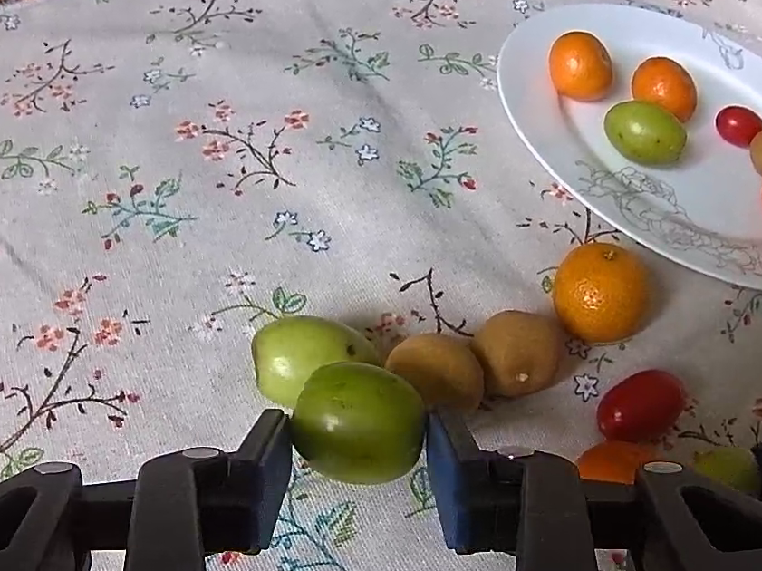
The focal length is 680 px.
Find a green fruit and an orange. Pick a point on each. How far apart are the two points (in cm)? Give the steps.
Green fruit: at (354, 426), depth: about 14.7 cm
Orange: at (601, 283), depth: about 20.9 cm
Offset across the image: about 8.4 cm
Depth offset = 20.9 - 14.7 = 6.2 cm
Distance = sqrt(offset across the image^2 + depth offset^2) = sqrt(8.4^2 + 6.2^2) = 10.4 cm
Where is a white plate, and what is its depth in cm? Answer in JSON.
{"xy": [702, 213], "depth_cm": 26.4}
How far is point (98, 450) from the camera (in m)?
0.18
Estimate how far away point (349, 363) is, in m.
0.16
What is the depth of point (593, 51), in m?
0.28
